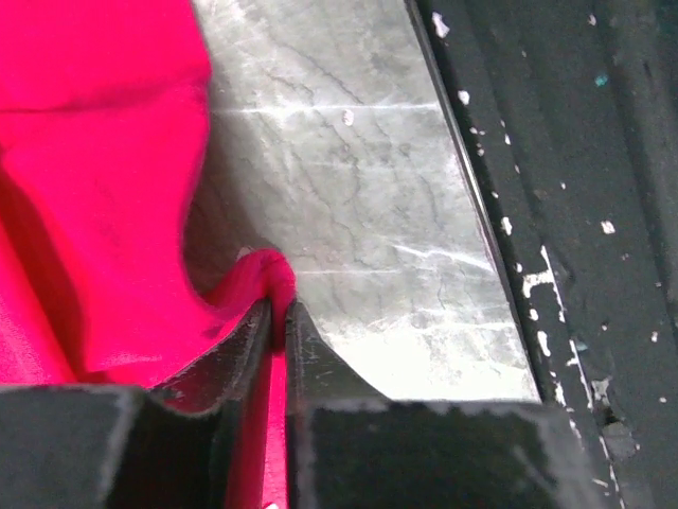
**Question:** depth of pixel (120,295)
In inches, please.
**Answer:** 5.5 in.

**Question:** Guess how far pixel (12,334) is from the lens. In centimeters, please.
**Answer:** 13.6 cm.

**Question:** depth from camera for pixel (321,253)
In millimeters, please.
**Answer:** 148 mm.

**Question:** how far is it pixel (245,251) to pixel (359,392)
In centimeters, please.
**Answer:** 8.2 cm.

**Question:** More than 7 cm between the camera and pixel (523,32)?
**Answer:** Yes.

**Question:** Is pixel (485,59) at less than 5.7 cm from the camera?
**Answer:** No.

